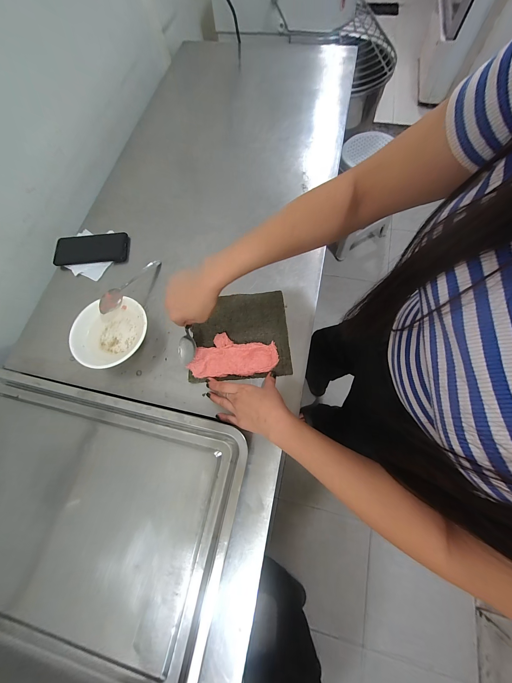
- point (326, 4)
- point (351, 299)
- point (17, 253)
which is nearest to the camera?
point (17, 253)

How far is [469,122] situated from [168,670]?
69.1cm

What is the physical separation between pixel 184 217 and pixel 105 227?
0.188 metres

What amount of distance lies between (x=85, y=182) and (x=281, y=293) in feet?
2.390

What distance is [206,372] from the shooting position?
46.1 centimetres

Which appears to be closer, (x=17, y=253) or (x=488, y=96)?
(x=488, y=96)

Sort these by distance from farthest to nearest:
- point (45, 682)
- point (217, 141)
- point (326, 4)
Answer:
1. point (326, 4)
2. point (217, 141)
3. point (45, 682)

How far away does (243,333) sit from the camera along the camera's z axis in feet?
1.601

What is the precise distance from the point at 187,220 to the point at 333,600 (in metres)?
1.464

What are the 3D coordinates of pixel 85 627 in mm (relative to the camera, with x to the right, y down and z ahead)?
(-246, 413, 352)

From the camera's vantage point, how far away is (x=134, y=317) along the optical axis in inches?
19.63

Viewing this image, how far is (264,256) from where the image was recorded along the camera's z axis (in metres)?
0.323

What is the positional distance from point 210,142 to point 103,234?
1.207 feet

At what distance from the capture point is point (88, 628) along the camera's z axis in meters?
0.350

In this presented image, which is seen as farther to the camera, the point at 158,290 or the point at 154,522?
the point at 158,290

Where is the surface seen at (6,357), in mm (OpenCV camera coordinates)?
(-531, 33, 518)

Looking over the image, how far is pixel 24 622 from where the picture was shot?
35.6 centimetres

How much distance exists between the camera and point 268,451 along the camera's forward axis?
425mm

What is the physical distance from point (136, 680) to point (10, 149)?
104.0 cm

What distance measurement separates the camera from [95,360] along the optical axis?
0.454 m

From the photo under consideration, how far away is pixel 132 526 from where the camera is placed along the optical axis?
0.403 metres

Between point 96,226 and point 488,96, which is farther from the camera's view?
point 96,226

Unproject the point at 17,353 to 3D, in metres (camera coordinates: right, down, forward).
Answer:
(-0.499, 0.026, 0.509)
